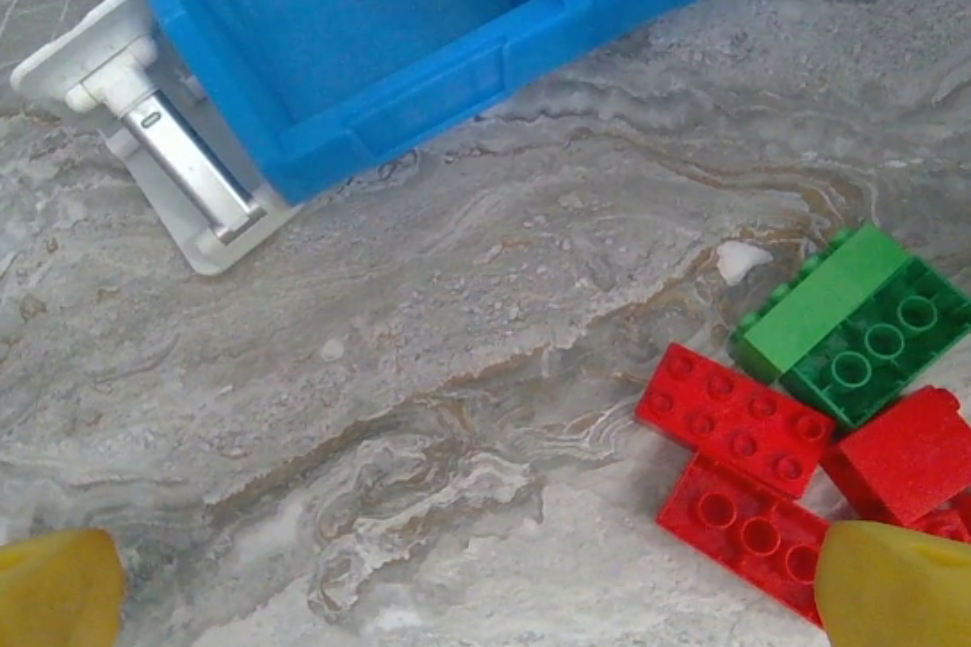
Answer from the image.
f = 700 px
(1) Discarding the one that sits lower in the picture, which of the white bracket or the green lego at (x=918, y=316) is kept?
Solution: The white bracket
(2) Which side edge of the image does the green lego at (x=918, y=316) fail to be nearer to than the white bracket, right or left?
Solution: Left
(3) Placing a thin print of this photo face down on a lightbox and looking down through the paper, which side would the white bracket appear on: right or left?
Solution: Right
